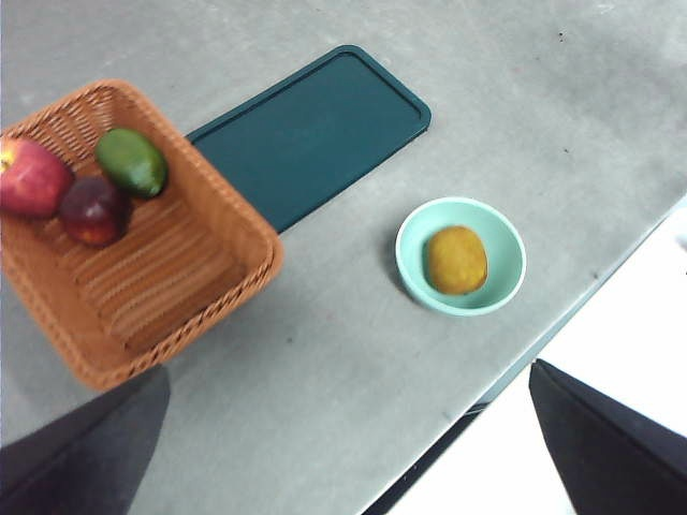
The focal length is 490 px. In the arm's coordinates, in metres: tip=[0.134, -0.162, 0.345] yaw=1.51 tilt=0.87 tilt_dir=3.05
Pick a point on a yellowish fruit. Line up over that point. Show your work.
Yellowish fruit: pixel (456, 259)
Spot straight below the gripper: (341, 487)
Offset right in the picture ≈ 0.107 m
Offset up in the picture ≈ 0.190 m
Picture right, in the arm's axes = (cos(yaw), sin(yaw)) = (cos(1.51), sin(1.51)) = (0.061, 0.998)
Picture up, in the arm's axes = (-sin(yaw), cos(yaw)) = (-0.998, 0.061)
Move = offset right × picture right + offset up × picture up = 0.107 × (0.061, 0.998) + 0.190 × (-0.998, 0.061) = (-0.183, 0.118) m
Target = tip + move = (0.134, -0.162) + (-0.183, 0.118) = (-0.049, -0.044) m
Length of the move = √((-0.183)² + 0.118²) = 0.218 m
Already lined up (within 0.02 m)? 0.218 ≥ 0.02, so no
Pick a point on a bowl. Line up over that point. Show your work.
Bowl: pixel (405, 252)
Spot straight below the gripper: (341, 487)
Offset right in the picture ≈ 0.061 m
Offset up in the picture ≈ 0.209 m
Picture right, in the arm's axes = (cos(yaw), sin(yaw)) = (cos(1.51), sin(1.51)) = (0.061, 0.998)
Picture up, in the arm's axes = (-sin(yaw), cos(yaw)) = (-0.998, 0.061)
Move = offset right × picture right + offset up × picture up = 0.061 × (0.061, 0.998) + 0.209 × (-0.998, 0.061) = (-0.205, 0.074) m
Target = tip + move = (0.134, -0.162) + (-0.205, 0.074) = (-0.071, -0.088) m
Length of the move = √((-0.205)² + 0.074²) = 0.218 m
Already lined up (within 0.02 m)? 0.218 ≥ 0.02, so no
